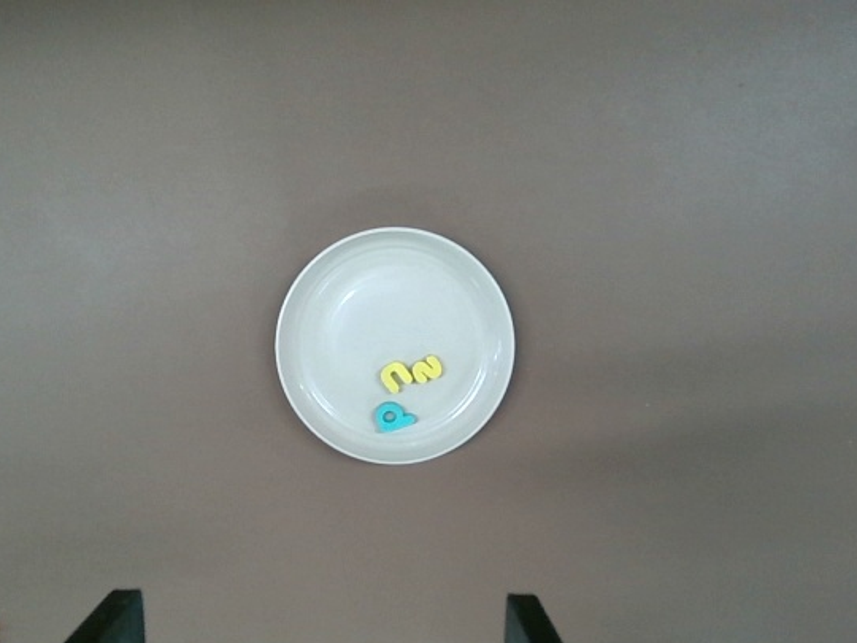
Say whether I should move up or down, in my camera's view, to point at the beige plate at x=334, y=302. Up
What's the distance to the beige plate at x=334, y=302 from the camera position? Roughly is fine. 21 inches
